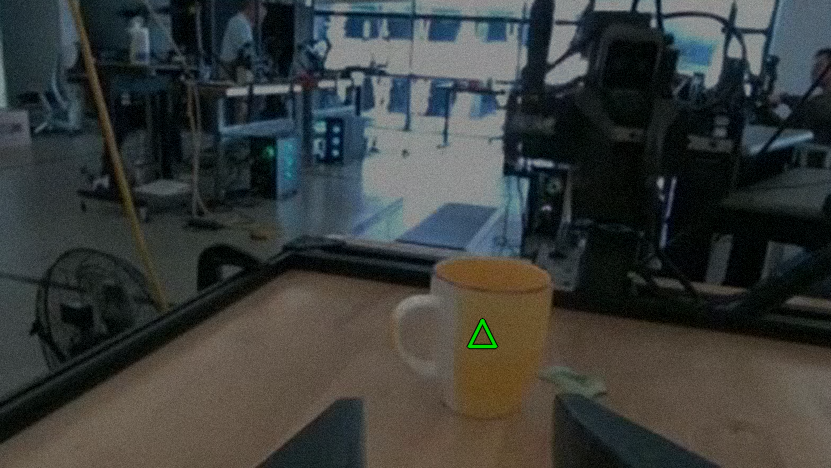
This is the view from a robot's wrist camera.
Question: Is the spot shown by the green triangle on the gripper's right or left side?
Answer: right

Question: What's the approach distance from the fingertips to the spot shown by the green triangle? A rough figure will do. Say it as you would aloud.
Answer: thirty-four centimetres

